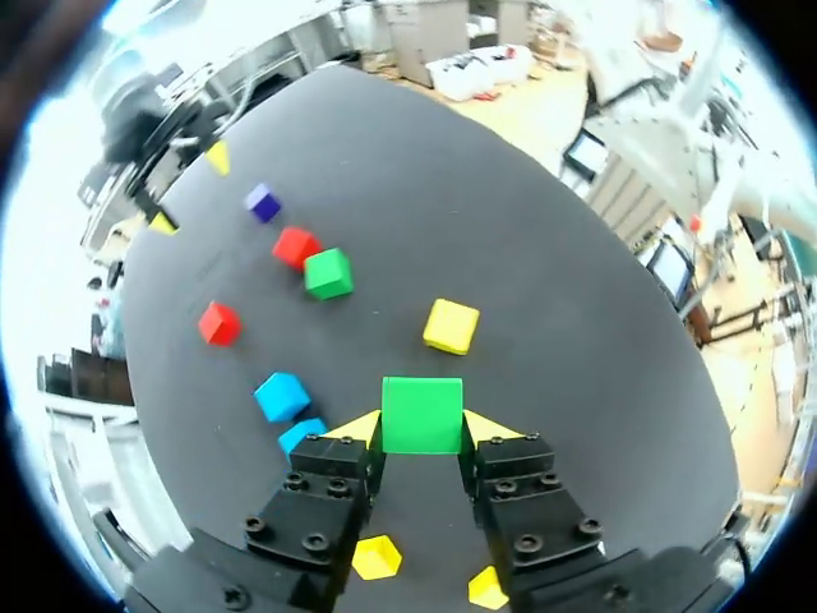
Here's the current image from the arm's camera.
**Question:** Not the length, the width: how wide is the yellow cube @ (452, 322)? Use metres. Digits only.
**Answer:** 0.033

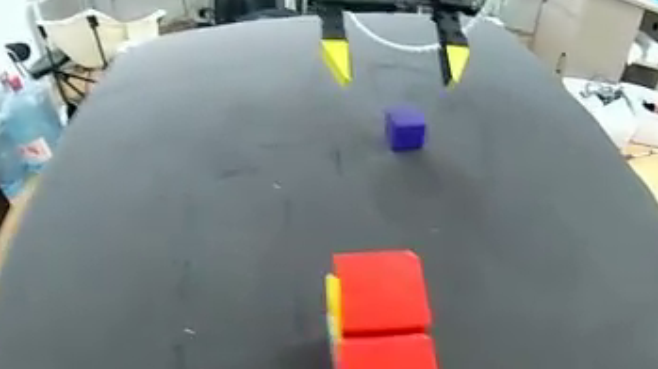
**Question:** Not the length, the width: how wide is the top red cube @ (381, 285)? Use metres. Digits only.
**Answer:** 0.029

